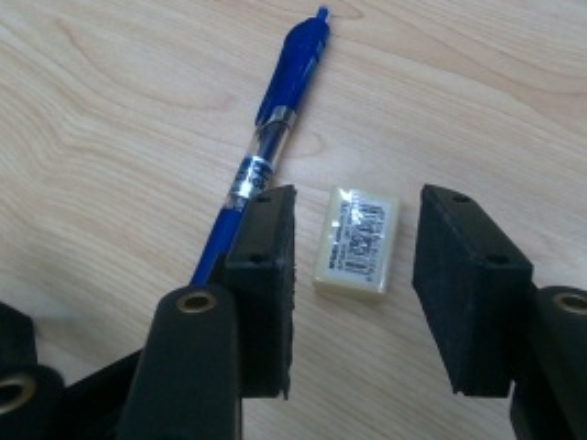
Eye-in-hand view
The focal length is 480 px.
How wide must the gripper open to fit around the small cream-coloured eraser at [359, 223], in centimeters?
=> around 2.1 centimeters
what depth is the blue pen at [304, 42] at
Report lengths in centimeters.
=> around 18.3 centimeters
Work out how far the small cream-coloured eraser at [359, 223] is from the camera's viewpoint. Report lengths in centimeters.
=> around 14.7 centimeters
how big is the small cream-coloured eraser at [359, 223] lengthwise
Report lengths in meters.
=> around 0.033 meters
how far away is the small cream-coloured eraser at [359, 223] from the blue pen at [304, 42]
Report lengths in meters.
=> around 0.079 meters
